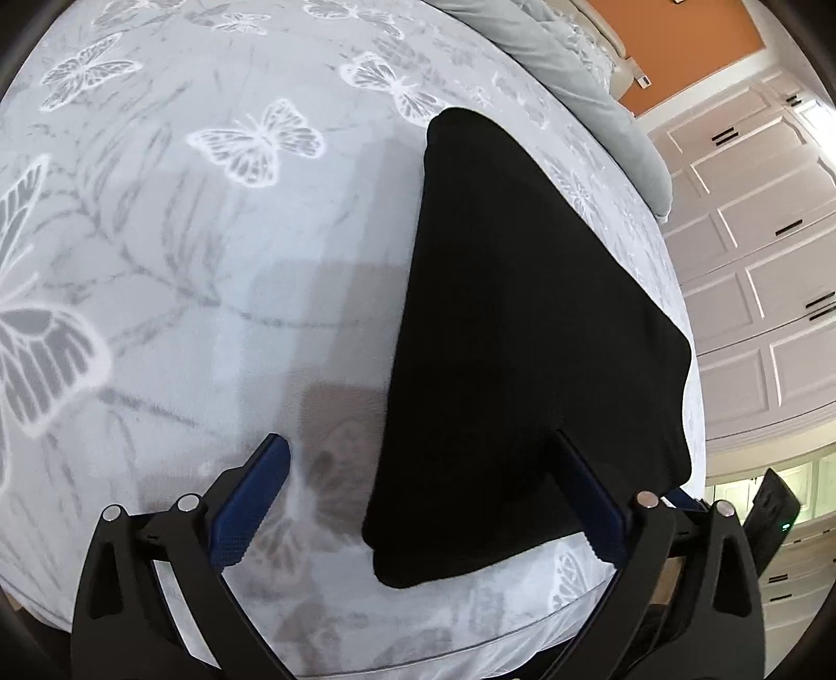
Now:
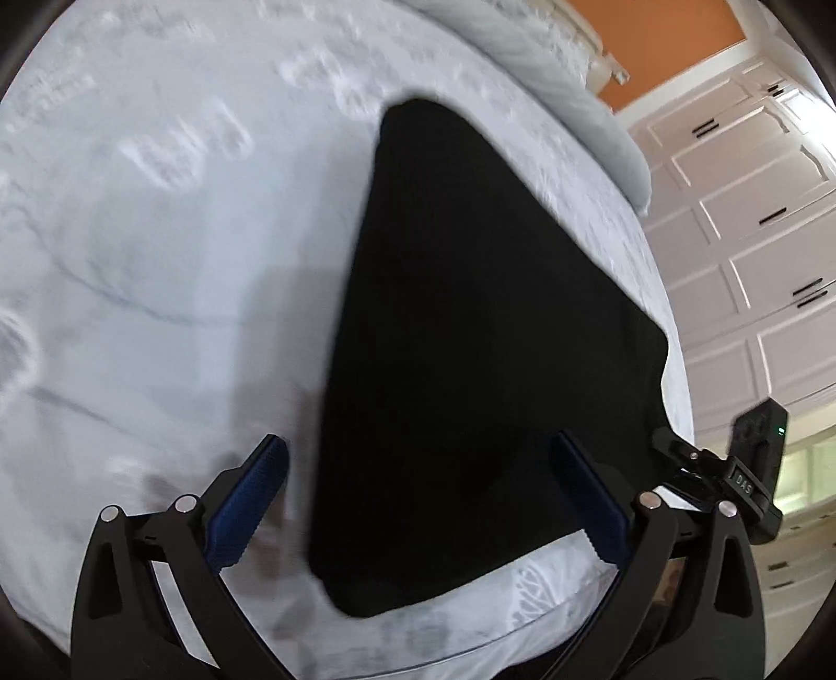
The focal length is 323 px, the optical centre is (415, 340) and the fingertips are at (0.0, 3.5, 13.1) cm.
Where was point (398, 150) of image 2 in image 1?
[446, 156]
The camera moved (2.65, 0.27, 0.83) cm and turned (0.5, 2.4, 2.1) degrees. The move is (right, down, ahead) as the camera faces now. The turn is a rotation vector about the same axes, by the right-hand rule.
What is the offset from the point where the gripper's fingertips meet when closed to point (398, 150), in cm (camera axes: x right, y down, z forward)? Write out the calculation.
Same point in image 1: (446, 156)
Lens distortion: too large to triangulate
Depth: about 19.0 cm
Right of the camera: about -1.1 cm
Down from the camera: about -12.7 cm
From the fingertips = (right, down, depth) - fingertips = (-1.1, -12.7, 19.0) - (0.0, 3.5, 13.1) = (-1.1, -16.2, 5.9) cm
Would closing now pinch that exact spot? no
